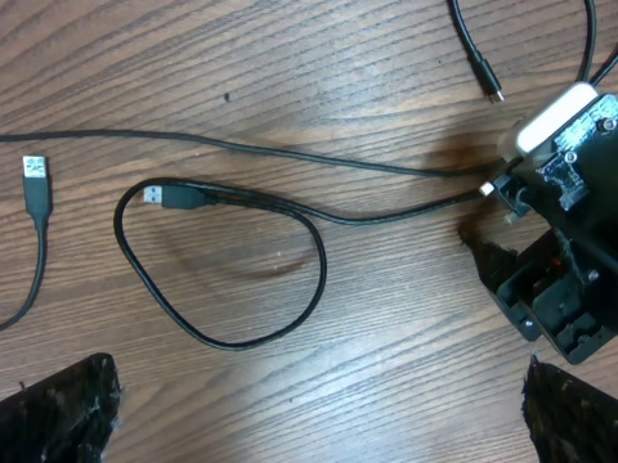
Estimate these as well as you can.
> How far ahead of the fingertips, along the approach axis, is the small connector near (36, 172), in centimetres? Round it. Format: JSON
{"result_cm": 18}
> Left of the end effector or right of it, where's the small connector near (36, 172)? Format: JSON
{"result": "left"}
